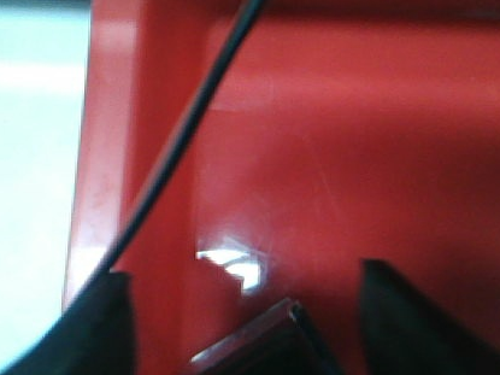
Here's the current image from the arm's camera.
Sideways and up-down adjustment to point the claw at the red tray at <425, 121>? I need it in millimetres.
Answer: The move is 50mm to the right and 21mm up.
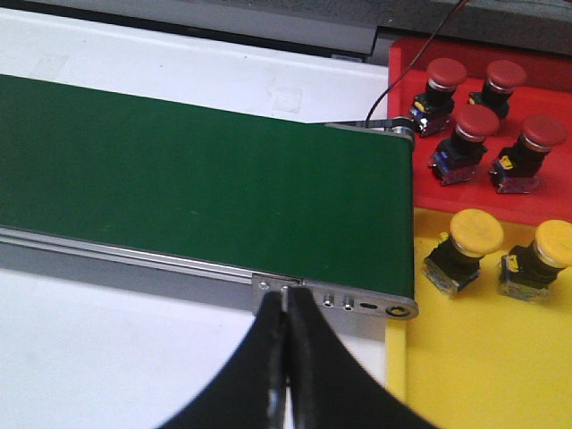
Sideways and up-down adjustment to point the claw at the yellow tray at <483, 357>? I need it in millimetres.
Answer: The move is 151mm to the right and 156mm down.
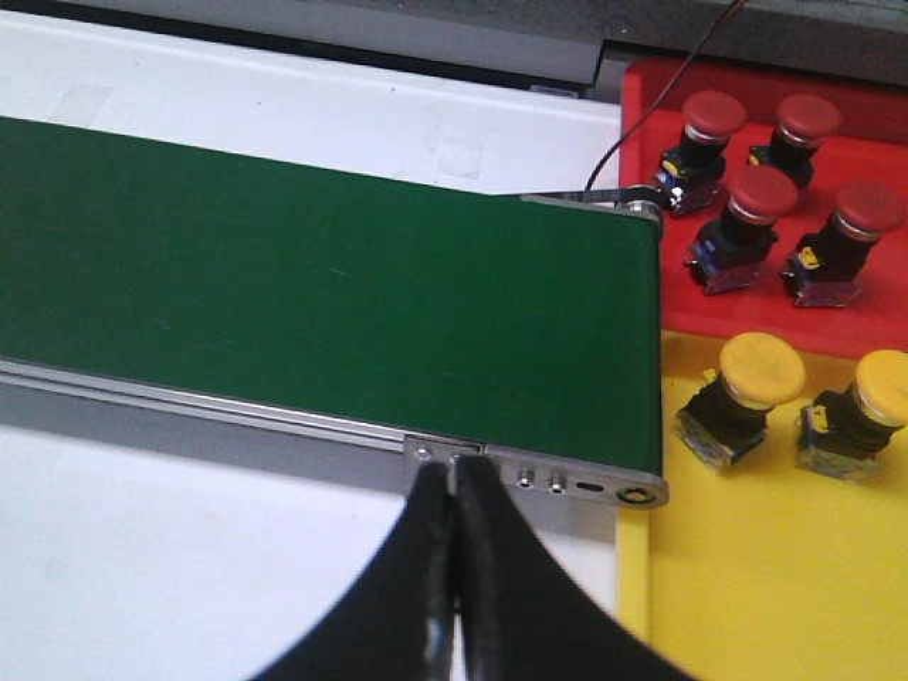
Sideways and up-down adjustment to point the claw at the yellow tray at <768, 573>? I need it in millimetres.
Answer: The move is 150mm to the right and 157mm down.
